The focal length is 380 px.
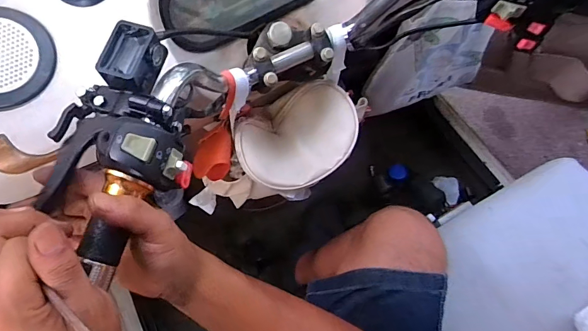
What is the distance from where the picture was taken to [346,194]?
1092 mm

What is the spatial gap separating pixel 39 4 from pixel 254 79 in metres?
0.276

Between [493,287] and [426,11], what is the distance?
47.1cm

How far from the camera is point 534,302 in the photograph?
2.163ft

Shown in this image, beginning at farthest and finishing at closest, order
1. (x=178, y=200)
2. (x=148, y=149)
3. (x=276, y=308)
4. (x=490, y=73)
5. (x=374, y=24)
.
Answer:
(x=490, y=73) > (x=178, y=200) > (x=374, y=24) > (x=276, y=308) > (x=148, y=149)

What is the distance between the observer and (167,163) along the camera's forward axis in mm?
305

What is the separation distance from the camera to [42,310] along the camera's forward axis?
211mm

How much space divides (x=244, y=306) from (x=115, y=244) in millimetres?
142

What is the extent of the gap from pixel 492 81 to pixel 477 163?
0.229m

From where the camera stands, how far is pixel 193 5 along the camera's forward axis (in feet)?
1.609

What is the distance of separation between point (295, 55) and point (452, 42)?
1.354ft

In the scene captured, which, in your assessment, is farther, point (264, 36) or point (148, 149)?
point (264, 36)

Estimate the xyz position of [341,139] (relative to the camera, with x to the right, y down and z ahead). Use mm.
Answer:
(67, -36, 569)

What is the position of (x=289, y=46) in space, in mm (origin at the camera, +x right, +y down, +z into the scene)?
(-8, -152, 502)

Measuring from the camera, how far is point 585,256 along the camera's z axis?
681 millimetres

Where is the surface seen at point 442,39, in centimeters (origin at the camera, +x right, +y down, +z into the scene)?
(25.6, -21.8, 70.5)

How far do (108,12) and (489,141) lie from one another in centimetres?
146.1

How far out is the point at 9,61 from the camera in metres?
0.418

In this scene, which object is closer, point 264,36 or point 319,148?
point 264,36

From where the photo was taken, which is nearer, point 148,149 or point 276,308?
point 148,149

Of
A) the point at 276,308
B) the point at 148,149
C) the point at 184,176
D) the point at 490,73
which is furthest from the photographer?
the point at 490,73

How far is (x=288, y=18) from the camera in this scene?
568 millimetres

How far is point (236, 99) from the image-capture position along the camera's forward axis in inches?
19.17
